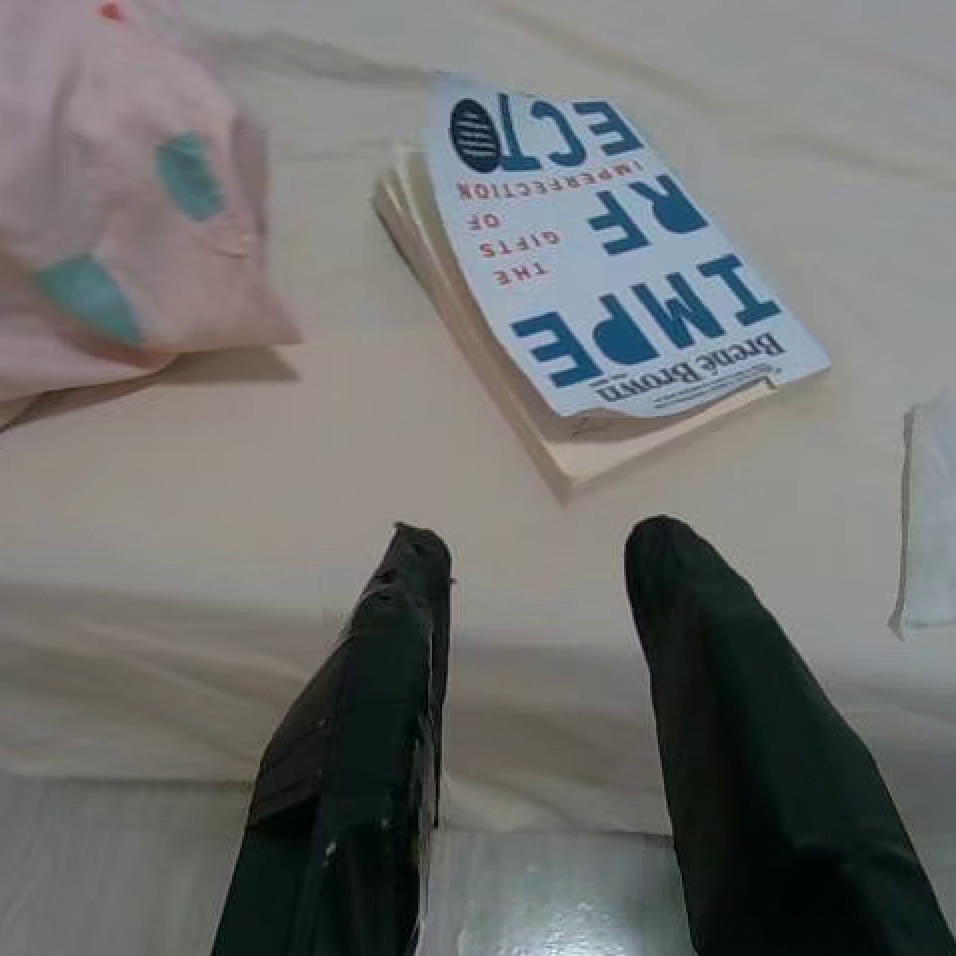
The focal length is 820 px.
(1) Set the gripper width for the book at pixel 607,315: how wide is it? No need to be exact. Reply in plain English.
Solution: That'd be about 195 millimetres.
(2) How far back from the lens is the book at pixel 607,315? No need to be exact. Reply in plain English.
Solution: About 362 millimetres.
